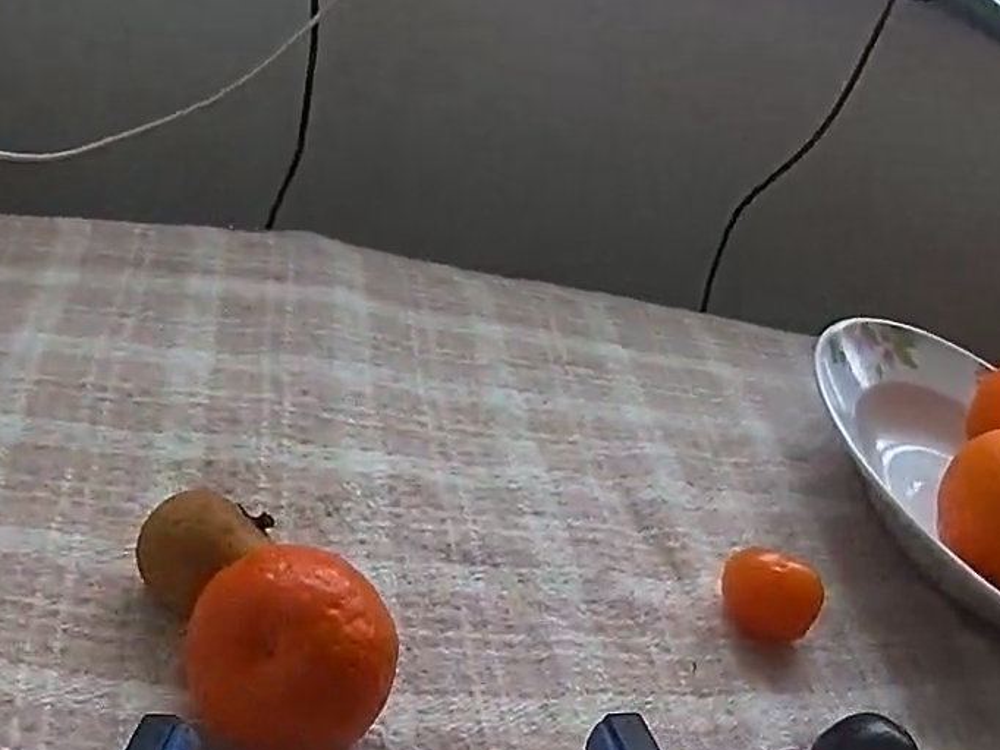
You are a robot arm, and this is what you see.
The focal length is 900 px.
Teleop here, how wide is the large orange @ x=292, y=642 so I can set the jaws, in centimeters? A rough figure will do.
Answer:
Looks like 4 centimeters.
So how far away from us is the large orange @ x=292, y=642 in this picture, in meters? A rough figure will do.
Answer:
Looks like 0.16 meters.
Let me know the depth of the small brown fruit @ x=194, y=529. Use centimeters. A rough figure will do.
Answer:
The camera is 18 centimeters from the small brown fruit @ x=194, y=529.
